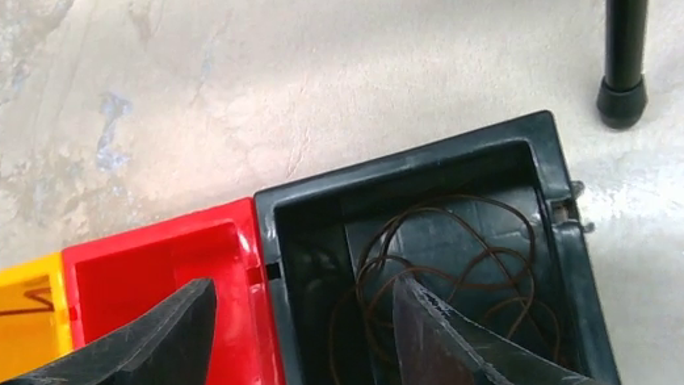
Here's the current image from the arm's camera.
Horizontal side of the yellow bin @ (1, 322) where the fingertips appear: right
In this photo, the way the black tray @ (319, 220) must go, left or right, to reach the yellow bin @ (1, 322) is left.
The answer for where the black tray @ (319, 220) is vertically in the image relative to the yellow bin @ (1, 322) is up.
